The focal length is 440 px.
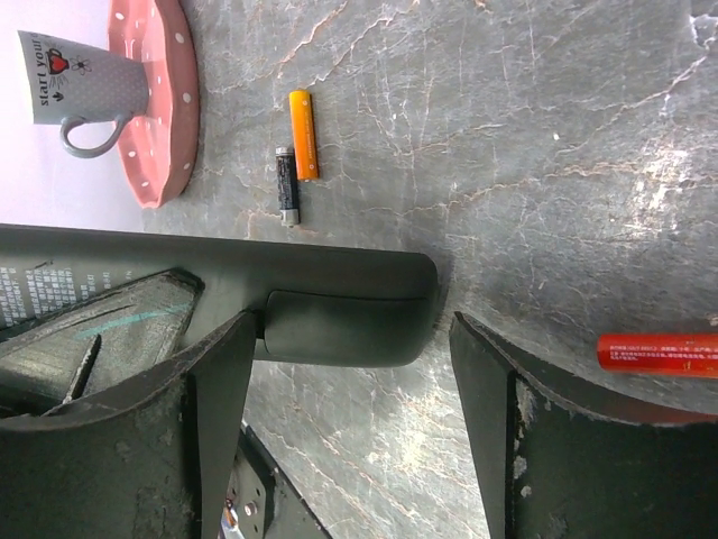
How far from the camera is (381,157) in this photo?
185 millimetres

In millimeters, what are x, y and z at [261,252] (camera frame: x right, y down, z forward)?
(-33, -6, 154)

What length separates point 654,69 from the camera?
107 millimetres

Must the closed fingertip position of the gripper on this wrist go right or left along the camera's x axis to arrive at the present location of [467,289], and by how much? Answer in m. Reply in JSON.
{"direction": "right", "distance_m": 0.043}

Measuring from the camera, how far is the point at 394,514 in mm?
217

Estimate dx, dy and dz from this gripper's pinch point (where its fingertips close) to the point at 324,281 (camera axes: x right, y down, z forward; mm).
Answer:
(-9, -14, 0)

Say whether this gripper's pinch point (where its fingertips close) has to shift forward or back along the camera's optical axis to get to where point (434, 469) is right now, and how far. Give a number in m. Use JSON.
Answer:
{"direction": "forward", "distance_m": 0.040}

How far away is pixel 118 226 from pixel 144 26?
0.863 feet

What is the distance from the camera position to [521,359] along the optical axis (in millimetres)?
101

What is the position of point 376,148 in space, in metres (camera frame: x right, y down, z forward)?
(0.008, -0.052, 0.188)

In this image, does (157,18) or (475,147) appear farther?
(157,18)

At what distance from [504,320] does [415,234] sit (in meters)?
0.050

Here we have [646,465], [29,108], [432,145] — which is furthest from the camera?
[29,108]

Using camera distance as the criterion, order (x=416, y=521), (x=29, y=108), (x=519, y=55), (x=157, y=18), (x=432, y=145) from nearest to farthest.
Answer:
(x=519, y=55), (x=432, y=145), (x=416, y=521), (x=157, y=18), (x=29, y=108)

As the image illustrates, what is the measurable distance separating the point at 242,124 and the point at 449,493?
0.779 ft

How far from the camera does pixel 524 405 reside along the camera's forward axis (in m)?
0.087

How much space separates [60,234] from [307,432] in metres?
0.184

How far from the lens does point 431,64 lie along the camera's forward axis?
0.158m

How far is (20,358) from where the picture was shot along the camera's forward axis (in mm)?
149

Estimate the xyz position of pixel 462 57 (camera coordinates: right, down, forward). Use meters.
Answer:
(0.036, -0.072, 0.148)

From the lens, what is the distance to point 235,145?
29.2 centimetres

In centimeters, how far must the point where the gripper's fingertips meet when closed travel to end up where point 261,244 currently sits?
4.3

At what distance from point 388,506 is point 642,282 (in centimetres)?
16.6

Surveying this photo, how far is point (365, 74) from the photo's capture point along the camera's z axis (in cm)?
18.6

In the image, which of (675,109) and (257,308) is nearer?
(675,109)

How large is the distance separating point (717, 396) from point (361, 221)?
0.458ft

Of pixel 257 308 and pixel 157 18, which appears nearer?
pixel 257 308
